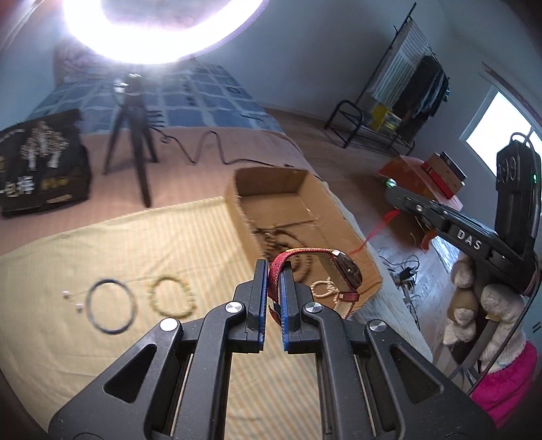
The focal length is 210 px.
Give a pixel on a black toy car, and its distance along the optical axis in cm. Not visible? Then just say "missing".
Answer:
missing
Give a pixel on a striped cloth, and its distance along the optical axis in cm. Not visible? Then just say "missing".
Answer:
<136, 243>, 24.3 centimetres
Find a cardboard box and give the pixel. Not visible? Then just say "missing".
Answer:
<237, 206>
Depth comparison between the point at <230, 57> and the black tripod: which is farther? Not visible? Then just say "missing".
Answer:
the point at <230, 57>
